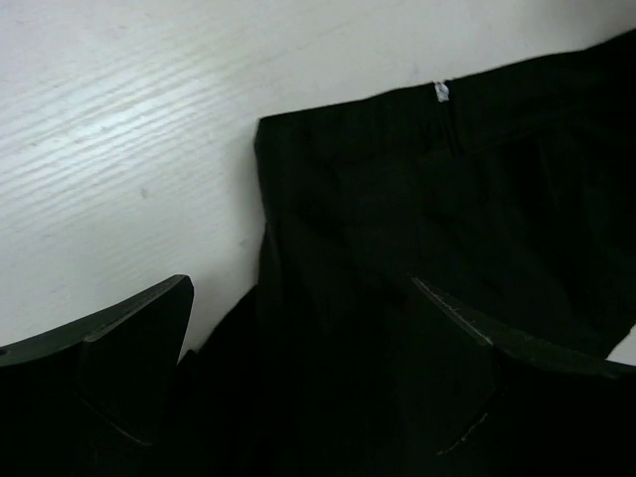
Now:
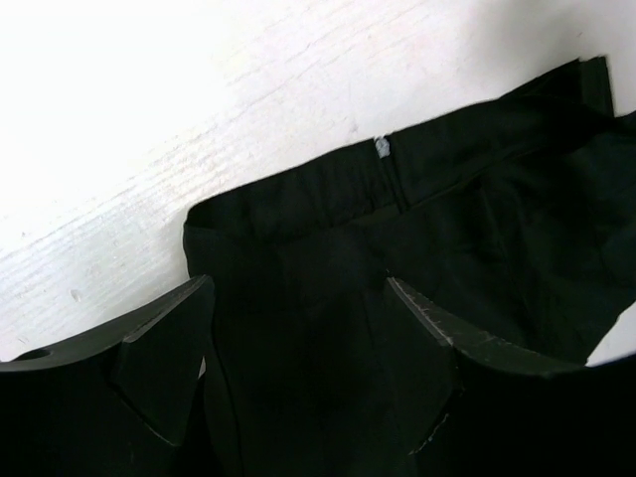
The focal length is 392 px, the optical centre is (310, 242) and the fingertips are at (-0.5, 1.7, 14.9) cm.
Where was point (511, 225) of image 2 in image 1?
[565, 182]
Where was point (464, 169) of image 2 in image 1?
[524, 121]
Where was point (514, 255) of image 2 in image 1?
[566, 214]
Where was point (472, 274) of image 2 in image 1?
[521, 229]
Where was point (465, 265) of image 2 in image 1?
[516, 218]
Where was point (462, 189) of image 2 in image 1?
[519, 141]
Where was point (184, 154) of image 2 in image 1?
[254, 74]
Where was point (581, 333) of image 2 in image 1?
[626, 302]
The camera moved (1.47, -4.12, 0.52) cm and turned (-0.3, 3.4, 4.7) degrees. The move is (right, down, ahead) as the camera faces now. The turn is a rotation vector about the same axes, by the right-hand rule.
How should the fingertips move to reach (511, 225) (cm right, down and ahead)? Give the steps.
In image 1: (565, 182)
Lens distortion: small
Corrected for the turn = (565, 182) rotated by (0.3, -3.4, -4.7) degrees = (528, 163)
Parallax in y = 163 − 225 = -62 px
Pixels from centre = 163 − 242 = -79 px
Depth = (focal length × move down − pixels from centre × move ahead) ÷ parallax = (392 × (-4.12) − (-79) × 0.52) ÷ (-62) = (-1615.04 − (-41.08)) ÷ (-62) = -1573.96 ÷ (-62) = 25.4 cm
Right of the camera = (x − centre x) × depth ÷ focal length = (511 − 310) × 25.4 ÷ 392 = 13.0 cm
Down from the camera = (y − centre y) × depth ÷ focal length = (225 − 242) × 25.4 ÷ 392 = -1.1 cm
Offset = (right, down, depth) − fingertips = (13.0, -1.1, 25.4) − (-0.5, 1.7, 14.9) = (13.5, -2.8, 10.5) cm
Between the fingers? no
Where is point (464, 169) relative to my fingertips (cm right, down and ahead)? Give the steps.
In image 1: (524, 121)
Lens distortion: small
Corrected for the turn = (524, 121) rotated by (0.3, -3.4, -4.7) degrees = (485, 107)
Parallax in y = 107 − 169 = -62 px
Pixels from centre = 107 − 242 = -135 px
Depth = (focal length × move down − pixels from centre × move ahead) ÷ parallax = (392 × (-4.12) − (-135) × 0.52) ÷ (-62) = (-1615.04 − (-70.2)) ÷ (-62) = -1544.84 ÷ (-62) = 24.9 cm
Right of the camera = (x − centre x) × depth ÷ focal length = (464 − 310) × 24.9 ÷ 392 = 9.8 cm
Down from the camera = (y − centre y) × depth ÷ focal length = (169 − 242) × 24.9 ÷ 392 = -4.6 cm
Offset = (right, down, depth) − fingertips = (9.8, -4.6, 24.9) − (-0.5, 1.7, 14.9) = (10.3, -6.3, 10.0) cm
Between the fingers? no
